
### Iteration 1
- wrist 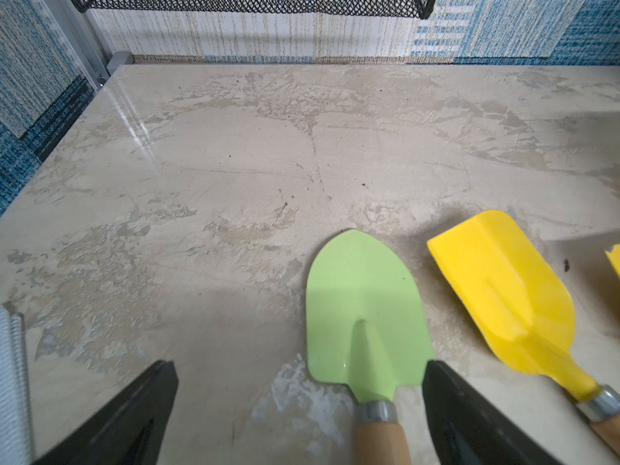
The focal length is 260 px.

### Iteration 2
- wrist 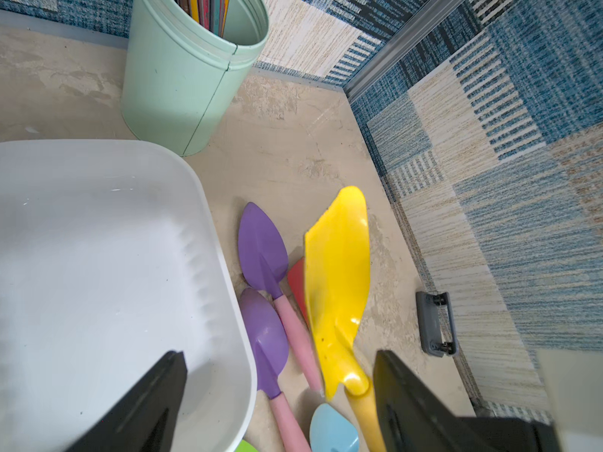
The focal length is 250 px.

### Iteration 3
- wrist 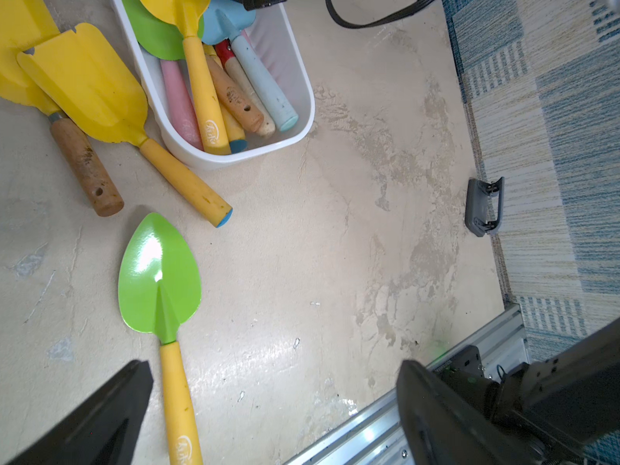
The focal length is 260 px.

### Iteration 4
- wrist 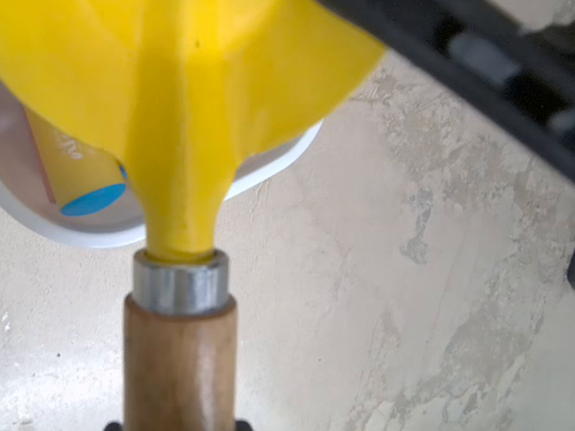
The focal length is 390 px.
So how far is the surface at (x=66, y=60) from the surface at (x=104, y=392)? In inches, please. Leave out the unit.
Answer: 7.9
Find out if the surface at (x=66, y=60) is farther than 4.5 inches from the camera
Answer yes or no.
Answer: no
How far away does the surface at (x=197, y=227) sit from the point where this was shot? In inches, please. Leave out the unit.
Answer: 2.5
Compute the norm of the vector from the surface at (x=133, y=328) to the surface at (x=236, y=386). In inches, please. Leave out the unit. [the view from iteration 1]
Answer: 2.8
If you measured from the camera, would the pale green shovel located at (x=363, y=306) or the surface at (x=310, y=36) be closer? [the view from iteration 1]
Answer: pale green shovel located at (x=363, y=306)
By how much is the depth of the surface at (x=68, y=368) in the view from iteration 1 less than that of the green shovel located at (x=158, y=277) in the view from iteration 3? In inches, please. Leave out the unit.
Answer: 3.2
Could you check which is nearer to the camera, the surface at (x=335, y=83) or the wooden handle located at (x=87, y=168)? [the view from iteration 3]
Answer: wooden handle located at (x=87, y=168)
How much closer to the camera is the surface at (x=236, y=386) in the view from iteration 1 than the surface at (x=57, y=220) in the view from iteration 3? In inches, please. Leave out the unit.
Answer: 1.9
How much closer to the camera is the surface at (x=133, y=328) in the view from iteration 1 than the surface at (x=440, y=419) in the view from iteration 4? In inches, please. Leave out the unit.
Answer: 9.6
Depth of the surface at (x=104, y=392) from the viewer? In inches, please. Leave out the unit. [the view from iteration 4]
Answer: 7.9
